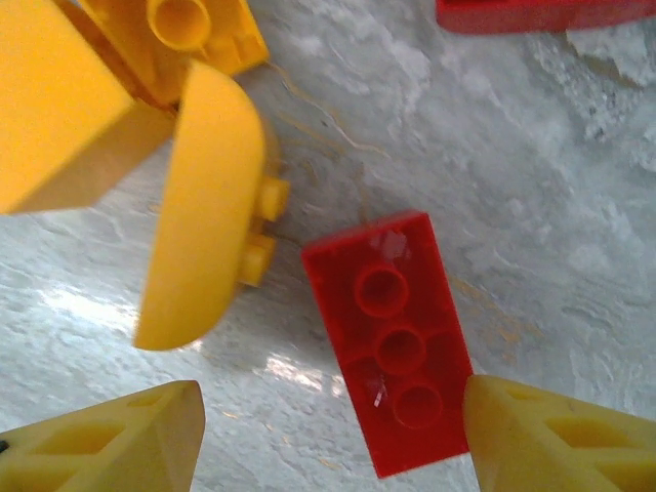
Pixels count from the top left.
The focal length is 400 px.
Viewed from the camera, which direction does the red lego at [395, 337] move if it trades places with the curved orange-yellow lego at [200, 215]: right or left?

left

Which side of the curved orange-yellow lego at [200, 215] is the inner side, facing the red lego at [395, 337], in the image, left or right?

right

